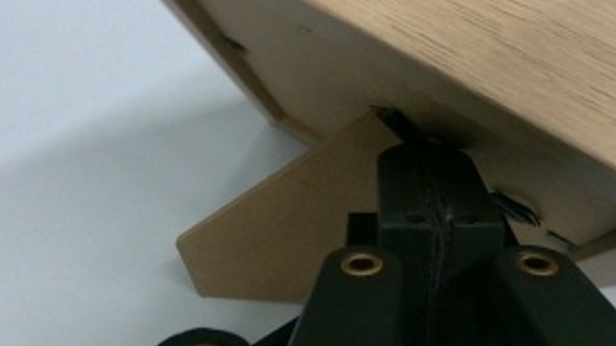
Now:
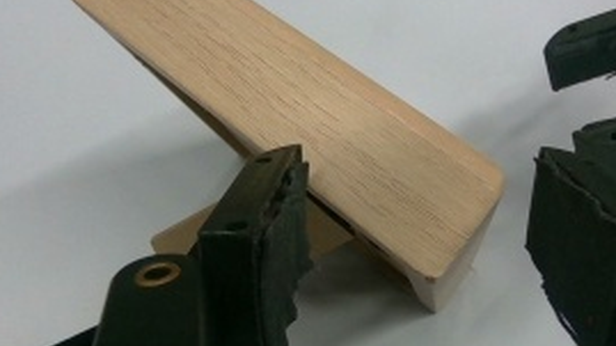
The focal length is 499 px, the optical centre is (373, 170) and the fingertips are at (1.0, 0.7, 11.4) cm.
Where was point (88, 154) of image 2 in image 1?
[85, 126]
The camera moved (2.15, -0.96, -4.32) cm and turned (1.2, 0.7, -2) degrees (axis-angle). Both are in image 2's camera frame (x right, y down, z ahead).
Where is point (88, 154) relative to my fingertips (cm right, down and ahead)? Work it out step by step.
In image 1: (85, 126)
Lens distortion: small
With the camera's turn undone = (85, 126) rotated by (-1.2, -0.7, 2) degrees = (79, 126)
Parallax in y = 126 − 154 = -28 px
Pixels from centre = 126 − 170 = -44 px
Depth = (focal length × move down − pixels from centre × move ahead) ÷ parallax = (499 × (-0.96) − (-44) × (-4.32)) ÷ (-28) = (-479.04 − 190.08) ÷ (-28) = -669.12 ÷ (-28) = 23.9 cm
Right of the camera ≈ -13.8 cm
Down from the camera ≈ -0.7 cm
From the fingertips = (right, down, depth) − fingertips = (-13.8, -0.7, 23.9) − (1.0, 0.7, 11.4) = (-14.8, -1.4, 12.5) cm
Would closing now pinch that exact spot? no
